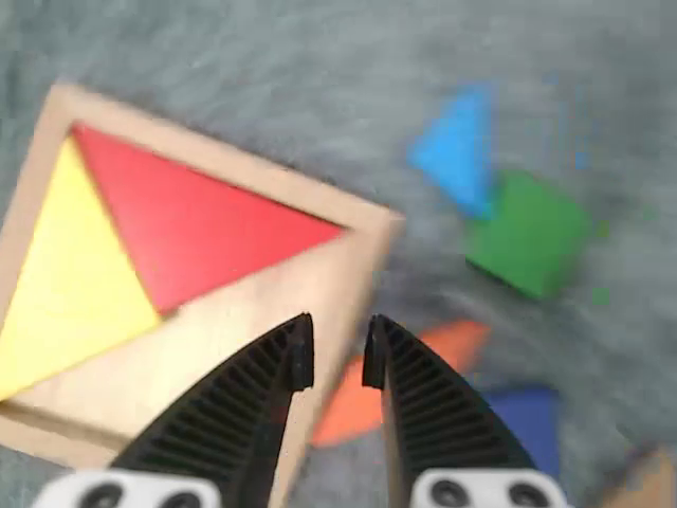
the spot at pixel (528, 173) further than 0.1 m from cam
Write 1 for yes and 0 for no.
1
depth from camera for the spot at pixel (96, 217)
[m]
Approximately 0.154 m.
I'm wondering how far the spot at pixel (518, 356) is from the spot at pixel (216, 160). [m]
Approximately 0.127 m.
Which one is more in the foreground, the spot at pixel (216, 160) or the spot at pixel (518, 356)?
The spot at pixel (216, 160).
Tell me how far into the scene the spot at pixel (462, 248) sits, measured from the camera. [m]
Approximately 0.168 m.
